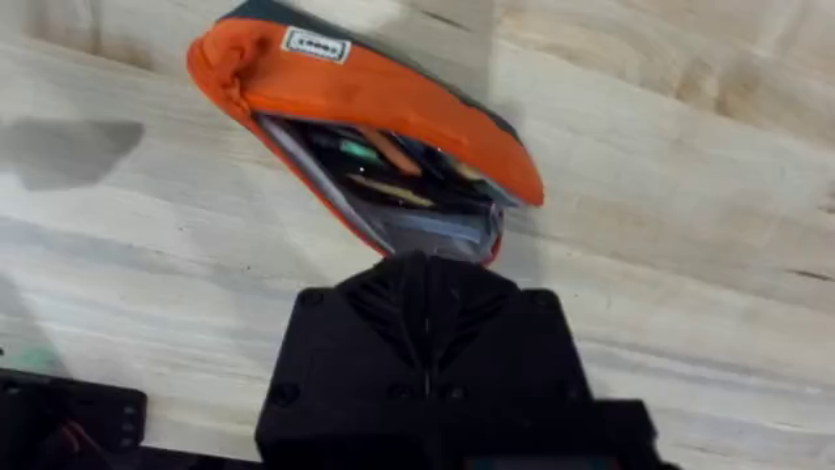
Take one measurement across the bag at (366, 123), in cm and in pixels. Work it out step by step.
Physical size ≈ 10.0 cm
Edge pixels: (309, 187), (418, 67)
Size in the image = √((418 - 309)² + (187 - 67)²) = 162 px
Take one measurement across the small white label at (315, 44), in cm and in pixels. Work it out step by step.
Physical size ≈ 3.7 cm
Edge pixels: (285, 37), (348, 53)
Size in the image = √((348 - 285)² + (53 - 37)²) = 65 px
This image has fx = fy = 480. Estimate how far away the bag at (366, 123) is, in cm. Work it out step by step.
Depth = focal length × physical size / size in the image = 480 × 10.0 / 162 = 29.6 cm
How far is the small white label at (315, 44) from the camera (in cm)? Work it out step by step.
Depth = focal length × physical size / size in the image = 480 × 3.7 / 65 = 27.3 cm
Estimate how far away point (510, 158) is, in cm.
27.9
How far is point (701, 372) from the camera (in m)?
0.48
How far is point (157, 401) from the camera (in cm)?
44.4
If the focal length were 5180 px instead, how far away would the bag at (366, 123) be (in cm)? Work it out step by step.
Depth = focal length × physical size / size in the image = 5180 × 10.0 / 162 = 319.8 cm
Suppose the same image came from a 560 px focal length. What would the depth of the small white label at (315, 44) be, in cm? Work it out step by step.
Depth = focal length × physical size / size in the image = 560 × 3.7 / 65 = 31.9 cm
